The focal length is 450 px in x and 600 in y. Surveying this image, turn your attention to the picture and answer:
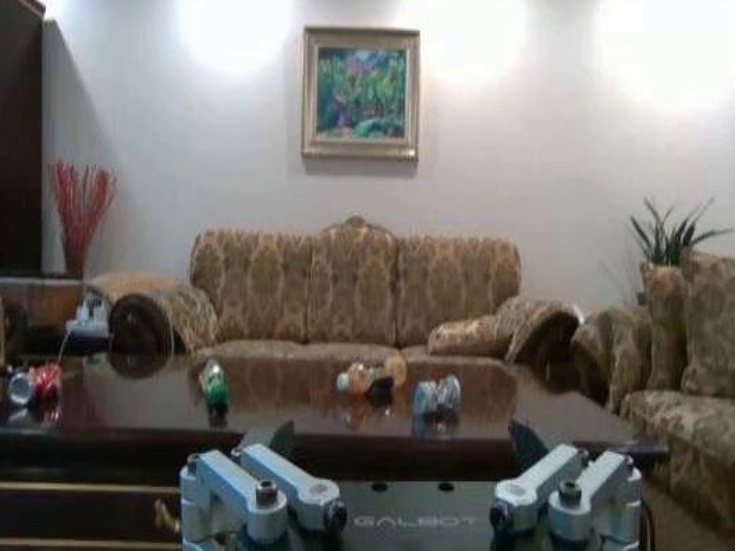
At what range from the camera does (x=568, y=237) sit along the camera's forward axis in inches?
120.95

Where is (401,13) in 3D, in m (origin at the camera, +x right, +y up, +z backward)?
(0.237, 1.355, -3.110)

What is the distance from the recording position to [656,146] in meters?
3.041

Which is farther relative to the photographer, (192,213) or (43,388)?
(192,213)

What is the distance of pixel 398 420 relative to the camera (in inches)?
41.36

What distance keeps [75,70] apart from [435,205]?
2592 millimetres

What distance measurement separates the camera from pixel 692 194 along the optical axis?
303.1 cm

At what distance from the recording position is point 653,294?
1763mm

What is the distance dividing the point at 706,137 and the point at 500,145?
4.643 feet

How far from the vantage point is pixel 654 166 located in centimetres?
304.3

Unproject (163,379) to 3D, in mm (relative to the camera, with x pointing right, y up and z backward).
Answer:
(-631, -241, -1408)

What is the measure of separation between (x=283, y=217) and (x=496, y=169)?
1.490 meters

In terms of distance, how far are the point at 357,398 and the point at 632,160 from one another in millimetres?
2746

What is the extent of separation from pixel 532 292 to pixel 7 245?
11.260 feet

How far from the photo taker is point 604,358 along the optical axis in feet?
6.117

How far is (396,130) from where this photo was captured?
3124 millimetres

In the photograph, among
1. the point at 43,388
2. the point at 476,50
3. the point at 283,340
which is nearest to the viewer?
the point at 43,388

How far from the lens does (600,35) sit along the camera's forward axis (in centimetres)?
305.5

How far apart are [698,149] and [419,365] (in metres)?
2.630

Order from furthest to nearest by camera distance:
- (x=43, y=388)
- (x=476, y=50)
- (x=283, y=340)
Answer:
(x=476, y=50) → (x=283, y=340) → (x=43, y=388)

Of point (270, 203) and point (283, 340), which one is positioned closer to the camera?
point (283, 340)

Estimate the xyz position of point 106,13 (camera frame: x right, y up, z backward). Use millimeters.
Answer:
(-1807, 1363, -3169)
